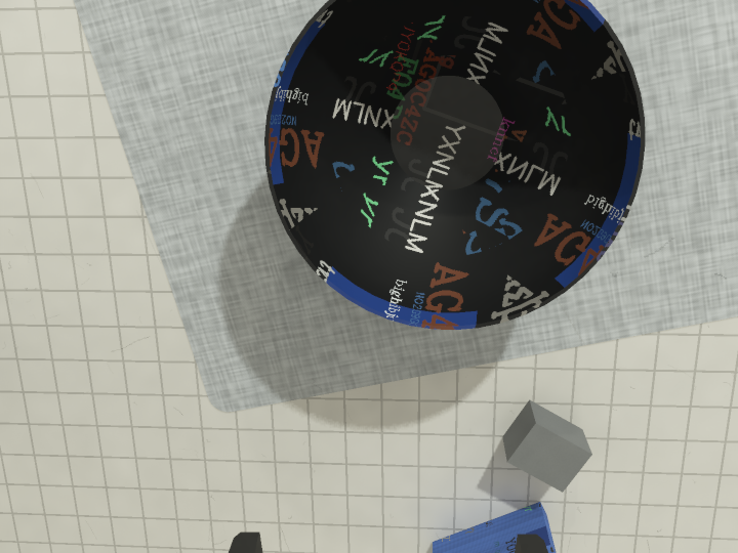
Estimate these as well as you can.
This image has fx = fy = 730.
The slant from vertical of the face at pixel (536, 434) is 89°.
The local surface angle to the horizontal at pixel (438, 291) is 60°.
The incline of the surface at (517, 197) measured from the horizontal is 48°.
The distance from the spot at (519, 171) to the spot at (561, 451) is 13 cm.
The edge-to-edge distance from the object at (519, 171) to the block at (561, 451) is 8 cm.
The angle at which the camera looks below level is 72°.
